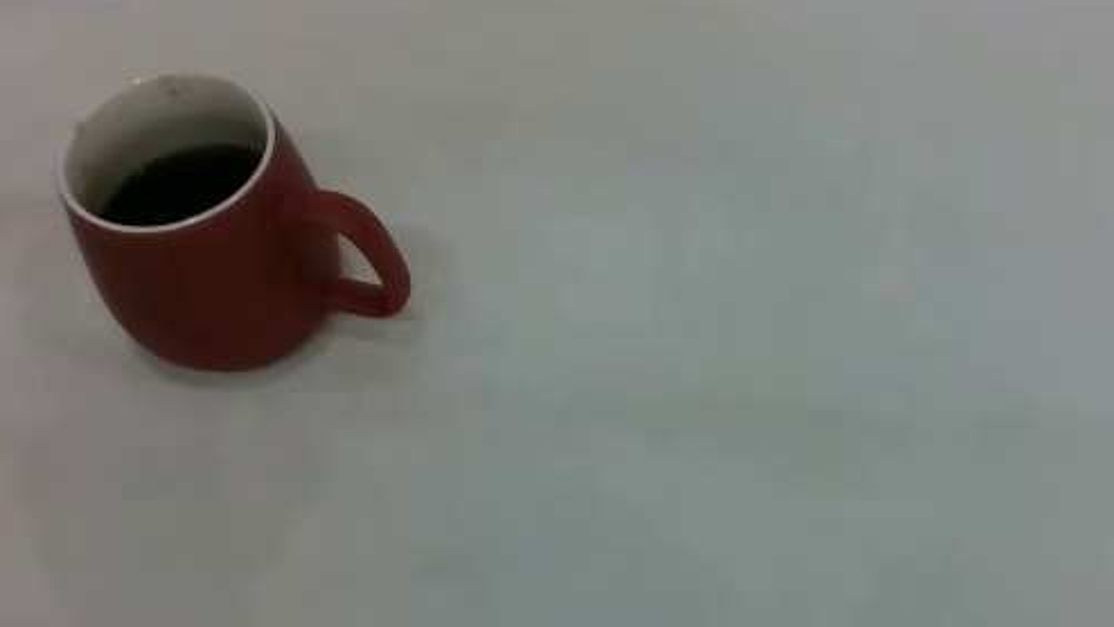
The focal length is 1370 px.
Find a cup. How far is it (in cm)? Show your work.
Position in the image: (206, 262)
Edges: (95, 283), (310, 176)
Span in the image = √((310 − 95)² + (283 − 176)²) = 240 px
True span ≈ 9.5 cm
Depth = focal length × true span ÷ span in the image = 1370 × 9.5 ÷ 240 = 54.2 cm
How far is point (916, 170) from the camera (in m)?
0.64
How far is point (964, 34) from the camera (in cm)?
68.0
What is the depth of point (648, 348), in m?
0.58
